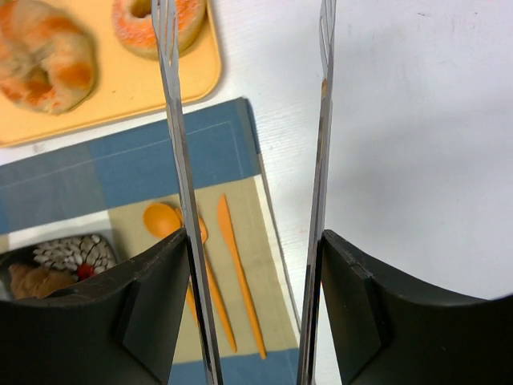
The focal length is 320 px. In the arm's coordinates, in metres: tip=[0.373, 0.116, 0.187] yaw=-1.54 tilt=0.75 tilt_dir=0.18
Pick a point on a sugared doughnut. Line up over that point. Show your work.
Sugared doughnut: at (134, 32)
Where the gripper would land: (281, 191)
Offset right in the image ≈ -0.138 m
Offset up in the image ≈ 0.156 m
Image right, in the arm's axes = (cos(yaw), sin(yaw)) = (cos(-1.54), sin(-1.54)) = (0.031, -1.000)
Image up, in the arm's axes = (-sin(yaw), cos(yaw)) = (1.000, 0.031)
Move = offset right × image right + offset up × image up = -0.138 × (0.031, -1.000) + 0.156 × (1.000, 0.031) = (0.152, 0.143) m
New position = tip + move = (0.373, 0.116) + (0.152, 0.143) = (0.525, 0.259) m
Distance to move = √(0.152² + 0.143²) = 0.209 m
Already lined up (within 0.02 m)? 0.209 ≥ 0.02, so no
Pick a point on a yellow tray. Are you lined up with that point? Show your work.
Yellow tray: at (127, 91)
Where the gripper would land: (281, 191)
Offset right in the image ≈ -0.168 m
Offset up in the image ≈ 0.108 m
Image right, in the arm's axes = (cos(yaw), sin(yaw)) = (cos(-1.54), sin(-1.54)) = (0.031, -1.000)
Image up, in the arm's axes = (-sin(yaw), cos(yaw)) = (1.000, 0.031)
Move = offset right × image right + offset up × image up = -0.168 × (0.031, -1.000) + 0.108 × (1.000, 0.031) = (0.103, 0.171) m
New position = tip + move = (0.373, 0.116) + (0.103, 0.171) = (0.476, 0.287) m
Distance to move = √(0.103² + 0.171²) = 0.200 m
Lined up (within 0.02 m)? 0.200 ≥ 0.02, so no
